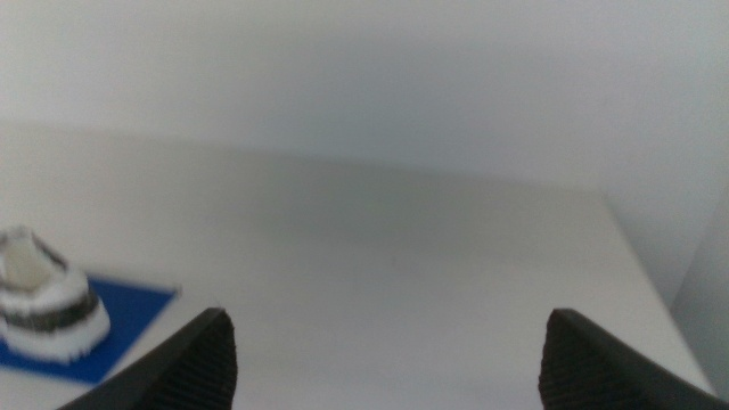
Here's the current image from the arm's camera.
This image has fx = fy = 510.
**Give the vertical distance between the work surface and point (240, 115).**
Point (240, 115) is 50 mm above the work surface.

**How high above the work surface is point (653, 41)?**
Point (653, 41) is 173 mm above the work surface.

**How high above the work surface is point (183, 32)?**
Relative to the work surface, the height of point (183, 32) is 146 mm.

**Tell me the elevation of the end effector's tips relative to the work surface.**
The fingertips are 174 mm off the work surface.

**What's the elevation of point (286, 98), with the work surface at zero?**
Measured up from the work surface, point (286, 98) is at 76 mm.

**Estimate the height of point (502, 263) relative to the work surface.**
Point (502, 263) is 0 mm above the work surface.

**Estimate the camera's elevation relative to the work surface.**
The lens's height over the work surface is 257 mm.

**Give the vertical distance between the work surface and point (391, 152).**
Relative to the work surface, the height of point (391, 152) is 17 mm.

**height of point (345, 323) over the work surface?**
Relative to the work surface, the height of point (345, 323) is 0 mm.

